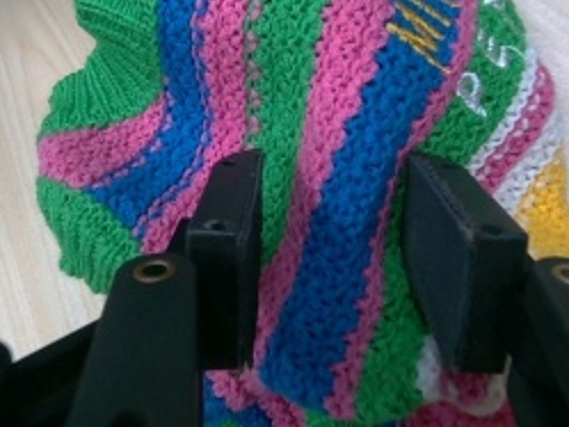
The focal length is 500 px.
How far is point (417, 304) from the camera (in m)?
0.088
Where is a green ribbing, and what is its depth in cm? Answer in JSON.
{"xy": [106, 92], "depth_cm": 13.8}
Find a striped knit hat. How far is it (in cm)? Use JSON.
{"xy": [311, 37], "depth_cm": 10.3}
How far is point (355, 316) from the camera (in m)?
0.088
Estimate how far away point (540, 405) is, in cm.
6.1
